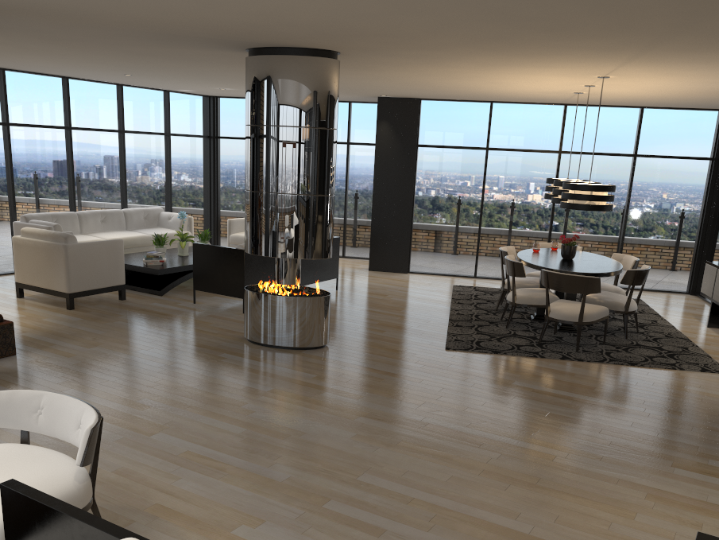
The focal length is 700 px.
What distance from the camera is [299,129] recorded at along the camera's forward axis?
6.45 meters

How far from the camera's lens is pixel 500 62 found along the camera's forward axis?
669 centimetres

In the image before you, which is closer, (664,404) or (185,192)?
(664,404)

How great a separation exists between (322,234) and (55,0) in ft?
9.43

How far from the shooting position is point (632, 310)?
7.89m

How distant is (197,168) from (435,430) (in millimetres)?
9238

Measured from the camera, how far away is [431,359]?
22.0 ft

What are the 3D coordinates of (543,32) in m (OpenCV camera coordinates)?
(1.27, -1.62, 5.05)

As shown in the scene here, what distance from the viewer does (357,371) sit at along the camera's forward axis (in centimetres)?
620

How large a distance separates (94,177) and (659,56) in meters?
8.31

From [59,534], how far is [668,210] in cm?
1060

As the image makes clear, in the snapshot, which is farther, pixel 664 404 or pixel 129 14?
pixel 664 404

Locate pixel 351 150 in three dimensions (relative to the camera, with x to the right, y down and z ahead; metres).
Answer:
(-0.14, -2.10, 12.79)

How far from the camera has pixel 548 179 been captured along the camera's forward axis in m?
9.26

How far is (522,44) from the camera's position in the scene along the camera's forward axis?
222 inches

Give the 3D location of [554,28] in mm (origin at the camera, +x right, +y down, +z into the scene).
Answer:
(1296, -1589, 4880)

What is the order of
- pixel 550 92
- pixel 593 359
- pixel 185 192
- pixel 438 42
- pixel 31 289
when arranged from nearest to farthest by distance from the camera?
pixel 438 42, pixel 593 359, pixel 31 289, pixel 550 92, pixel 185 192

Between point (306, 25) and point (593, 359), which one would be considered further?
point (593, 359)

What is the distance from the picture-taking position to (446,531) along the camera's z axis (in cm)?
354

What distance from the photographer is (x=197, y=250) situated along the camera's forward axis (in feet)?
27.8

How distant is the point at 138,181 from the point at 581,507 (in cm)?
974

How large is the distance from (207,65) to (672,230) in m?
7.29

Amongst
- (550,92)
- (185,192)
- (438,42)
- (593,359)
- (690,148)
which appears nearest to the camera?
(438,42)
